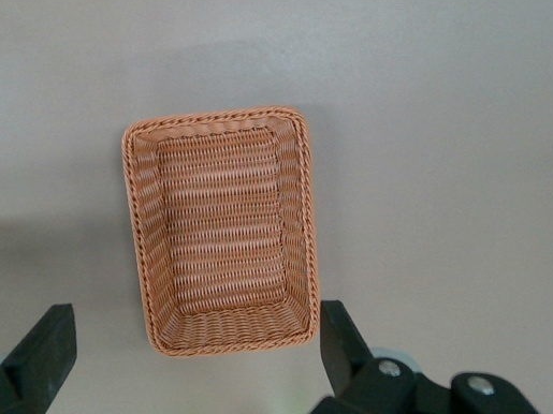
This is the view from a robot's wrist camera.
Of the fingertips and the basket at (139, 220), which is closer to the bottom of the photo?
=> The fingertips
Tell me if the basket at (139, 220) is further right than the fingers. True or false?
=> False
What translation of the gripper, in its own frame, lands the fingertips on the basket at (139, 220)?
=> Left by 10.1 cm, then down by 6.8 cm, then forward by 38.5 cm
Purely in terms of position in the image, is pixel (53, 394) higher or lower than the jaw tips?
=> Lower
